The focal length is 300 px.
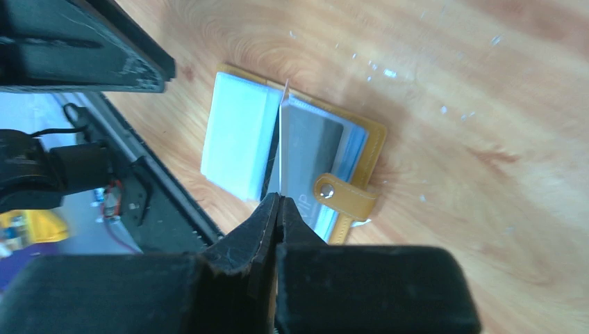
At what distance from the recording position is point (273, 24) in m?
0.22

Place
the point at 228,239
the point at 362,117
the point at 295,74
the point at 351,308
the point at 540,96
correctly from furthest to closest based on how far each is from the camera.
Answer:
the point at 295,74, the point at 362,117, the point at 540,96, the point at 228,239, the point at 351,308

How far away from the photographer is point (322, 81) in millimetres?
208

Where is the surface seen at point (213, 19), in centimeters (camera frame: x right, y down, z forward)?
(-6.8, -12.7, 25.9)

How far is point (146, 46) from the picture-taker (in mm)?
182

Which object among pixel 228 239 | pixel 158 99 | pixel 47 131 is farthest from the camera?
pixel 47 131

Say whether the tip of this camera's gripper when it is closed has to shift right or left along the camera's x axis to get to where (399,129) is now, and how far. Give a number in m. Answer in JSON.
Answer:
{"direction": "right", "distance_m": 0.073}

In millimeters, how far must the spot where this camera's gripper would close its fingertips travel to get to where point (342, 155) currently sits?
68

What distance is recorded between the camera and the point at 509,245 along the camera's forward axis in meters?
0.16

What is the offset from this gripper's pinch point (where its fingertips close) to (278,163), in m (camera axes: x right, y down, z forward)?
(-0.004, -0.019, 0.080)

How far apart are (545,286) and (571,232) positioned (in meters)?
0.03

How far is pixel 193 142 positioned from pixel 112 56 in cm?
15.0

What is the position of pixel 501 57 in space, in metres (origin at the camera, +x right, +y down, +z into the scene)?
(0.105, -0.054, 0.148)

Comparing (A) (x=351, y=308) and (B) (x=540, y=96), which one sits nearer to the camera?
(A) (x=351, y=308)

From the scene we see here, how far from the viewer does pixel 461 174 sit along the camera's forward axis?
0.551 feet

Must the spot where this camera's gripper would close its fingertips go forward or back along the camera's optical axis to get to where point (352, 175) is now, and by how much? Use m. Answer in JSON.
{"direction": "forward", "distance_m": 0.049}

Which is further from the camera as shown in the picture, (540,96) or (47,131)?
(47,131)

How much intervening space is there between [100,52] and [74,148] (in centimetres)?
28.4

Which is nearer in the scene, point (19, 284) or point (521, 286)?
point (19, 284)

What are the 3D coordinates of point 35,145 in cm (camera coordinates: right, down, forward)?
(-29.7, -2.3, 34.2)

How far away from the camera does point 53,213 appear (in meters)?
0.61

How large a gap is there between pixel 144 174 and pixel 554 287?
0.40 metres

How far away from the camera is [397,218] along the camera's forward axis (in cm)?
19.5

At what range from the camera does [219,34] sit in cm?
25.8

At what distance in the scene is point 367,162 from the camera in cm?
19.4

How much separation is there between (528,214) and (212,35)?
10.35 inches

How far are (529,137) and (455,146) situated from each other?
0.03 m
